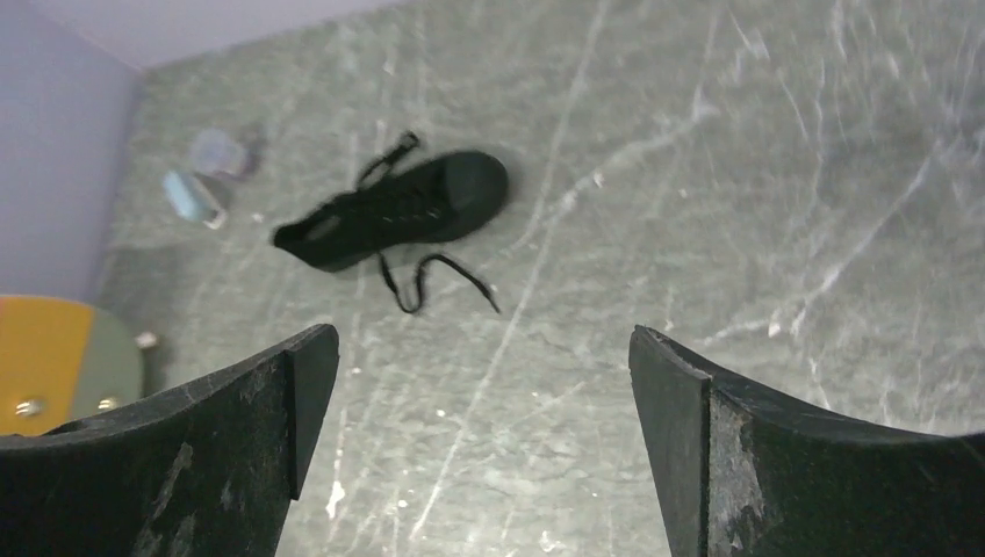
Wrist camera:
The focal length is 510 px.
Along the gripper's pointing direction, the black shoe at pixel (425, 205) lies ahead of the fingertips by 11.0 inches.
To reach the black shoe at pixel (425, 205), the hand has to go left.
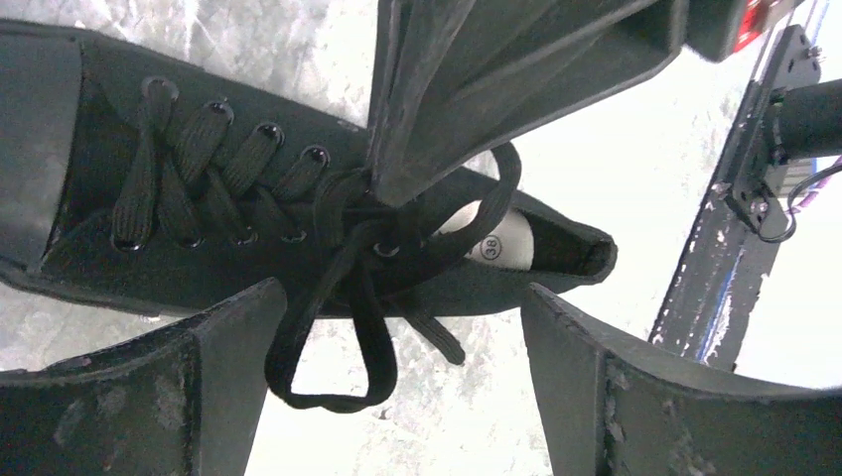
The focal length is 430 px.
Along the gripper's pointing direction, the shoe at pixel (185, 182) lies ahead of the fingertips by 0.6 inches.
To reach the shoe at pixel (185, 182), the hand has to go left.
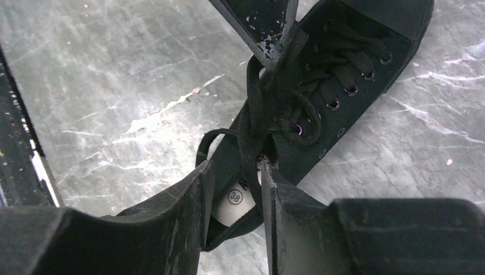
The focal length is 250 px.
Along the gripper's pointing direction, the black shoe at pixel (366, 34) lies ahead of the fingertips by 3.4 inches.
To reach the black shoe at pixel (366, 34), the hand has to go right.
